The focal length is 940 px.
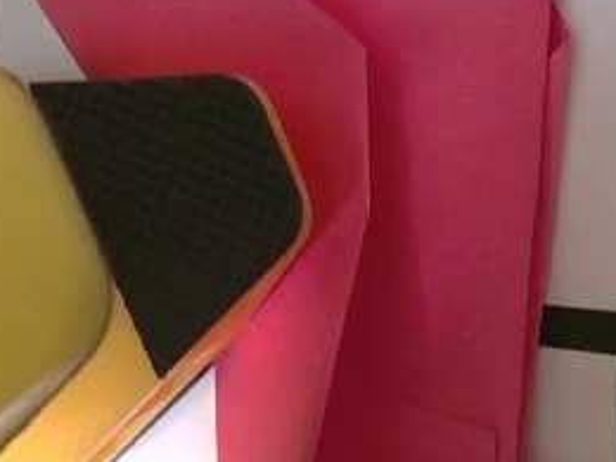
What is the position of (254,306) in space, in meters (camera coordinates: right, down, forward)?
(-0.005, 0.008, 0.097)

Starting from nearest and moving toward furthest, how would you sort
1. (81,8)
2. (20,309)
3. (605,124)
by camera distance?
(20,309)
(605,124)
(81,8)

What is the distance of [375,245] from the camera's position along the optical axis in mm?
92

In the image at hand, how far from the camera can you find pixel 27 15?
5.23 inches

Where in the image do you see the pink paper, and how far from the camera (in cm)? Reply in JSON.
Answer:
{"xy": [399, 171], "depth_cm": 9.0}

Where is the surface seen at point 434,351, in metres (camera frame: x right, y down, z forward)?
(0.012, 0.012, 0.088)

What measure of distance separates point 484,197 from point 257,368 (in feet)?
0.111

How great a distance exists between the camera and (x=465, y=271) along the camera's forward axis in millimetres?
86

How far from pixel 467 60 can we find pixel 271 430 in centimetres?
4.5

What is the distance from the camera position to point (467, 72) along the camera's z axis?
8.5 centimetres

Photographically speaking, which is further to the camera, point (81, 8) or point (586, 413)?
point (81, 8)

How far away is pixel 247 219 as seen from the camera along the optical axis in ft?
0.281

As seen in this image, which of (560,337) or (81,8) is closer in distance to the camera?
(560,337)

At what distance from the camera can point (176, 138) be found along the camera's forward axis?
0.278 ft

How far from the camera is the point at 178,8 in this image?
10.6 cm

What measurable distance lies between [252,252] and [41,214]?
4.3 cm

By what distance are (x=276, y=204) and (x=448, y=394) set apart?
24 mm

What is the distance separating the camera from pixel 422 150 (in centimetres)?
8.8
